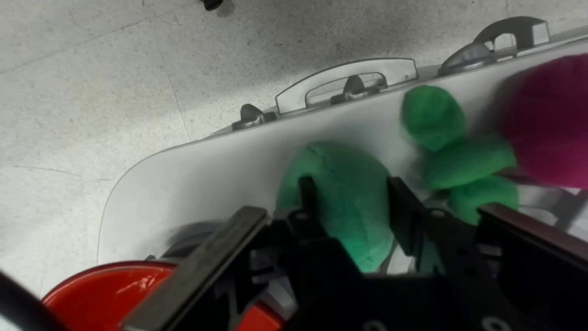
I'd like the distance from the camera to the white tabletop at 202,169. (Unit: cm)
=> Approx. 21.1 centimetres.
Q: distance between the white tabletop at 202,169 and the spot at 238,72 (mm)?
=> Approx. 467 millimetres.
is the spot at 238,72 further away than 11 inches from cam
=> Yes.
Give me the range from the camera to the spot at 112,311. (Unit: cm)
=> Approx. 16.0 centimetres.
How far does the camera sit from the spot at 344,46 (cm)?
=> Approx. 60.2 centimetres.
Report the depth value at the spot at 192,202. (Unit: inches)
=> Approx. 8.6 inches.
